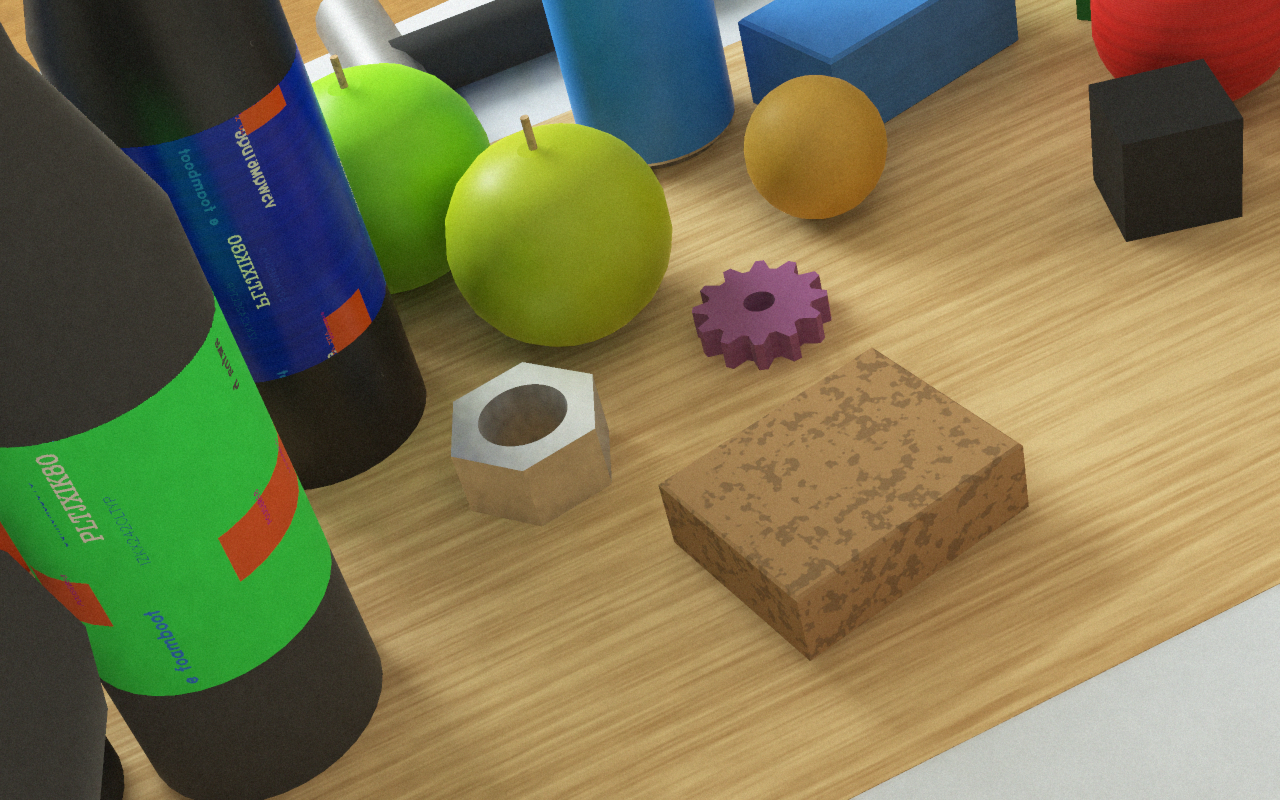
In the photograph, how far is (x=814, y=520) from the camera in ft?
1.359

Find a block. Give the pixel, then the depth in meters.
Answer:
(875,44), 0.553 meters

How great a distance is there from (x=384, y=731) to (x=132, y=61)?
0.167 m

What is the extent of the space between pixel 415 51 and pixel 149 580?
0.308m

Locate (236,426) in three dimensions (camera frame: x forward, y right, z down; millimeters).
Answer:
(367, -83, 5)

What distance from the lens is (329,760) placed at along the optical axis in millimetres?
417

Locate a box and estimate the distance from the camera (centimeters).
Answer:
(845, 499), 41.7 centimeters

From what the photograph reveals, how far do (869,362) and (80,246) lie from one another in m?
0.205

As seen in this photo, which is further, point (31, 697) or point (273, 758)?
point (273, 758)

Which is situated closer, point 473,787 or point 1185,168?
point 473,787

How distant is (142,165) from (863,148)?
20.5 centimetres

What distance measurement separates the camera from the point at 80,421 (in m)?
0.340

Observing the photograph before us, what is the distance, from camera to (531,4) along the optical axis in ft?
2.086

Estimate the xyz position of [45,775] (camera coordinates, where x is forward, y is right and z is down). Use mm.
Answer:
(227, -76, 48)

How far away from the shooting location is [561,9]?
0.547m

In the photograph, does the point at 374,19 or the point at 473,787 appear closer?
the point at 473,787

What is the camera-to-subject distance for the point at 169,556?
365 mm

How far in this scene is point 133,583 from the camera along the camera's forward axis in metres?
0.366

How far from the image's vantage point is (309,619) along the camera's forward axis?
0.398 metres
